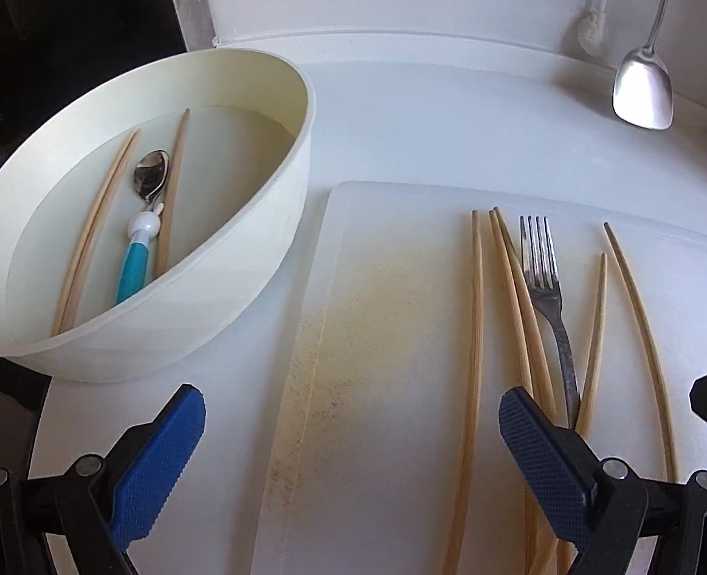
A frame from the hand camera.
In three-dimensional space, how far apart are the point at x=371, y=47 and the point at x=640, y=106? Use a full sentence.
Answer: Going straight from the point at x=371, y=47 to the point at x=640, y=106 covers 33.0 cm.
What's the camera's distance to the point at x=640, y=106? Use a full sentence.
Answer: The distance from the camera to the point at x=640, y=106 is 29.8 cm.
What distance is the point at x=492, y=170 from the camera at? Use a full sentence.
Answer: The camera's distance to the point at x=492, y=170 comes out to 26.4 cm.
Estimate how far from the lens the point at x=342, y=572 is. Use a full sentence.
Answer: Relative to the camera, the point at x=342, y=572 sits at a depth of 12.4 cm.
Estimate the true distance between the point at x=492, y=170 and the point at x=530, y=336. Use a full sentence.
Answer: The direct distance between the point at x=492, y=170 and the point at x=530, y=336 works out to 14.9 cm.
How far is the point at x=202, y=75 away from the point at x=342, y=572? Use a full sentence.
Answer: A string stretched from the point at x=202, y=75 to the point at x=342, y=572 would measure 36.8 cm.
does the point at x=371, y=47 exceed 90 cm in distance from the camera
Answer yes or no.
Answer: no
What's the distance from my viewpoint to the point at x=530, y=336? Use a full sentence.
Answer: The z-distance from the camera to the point at x=530, y=336 is 17.2 cm.
